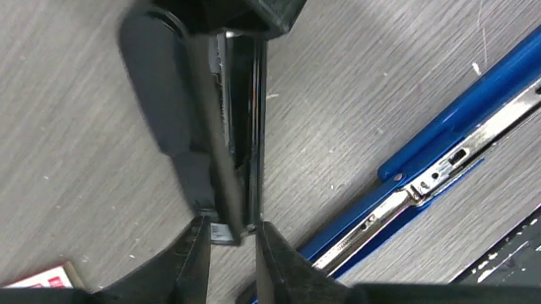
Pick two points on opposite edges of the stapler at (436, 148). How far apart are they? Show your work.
Actual size ≈ 3.8 cm
Endpoints: (421, 131), (463, 177)
Size in the image = √((463 − 421)² + (177 − 131)²) = 62 px
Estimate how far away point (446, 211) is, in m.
0.251
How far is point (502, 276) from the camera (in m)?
0.259
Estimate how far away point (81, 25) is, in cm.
23.6
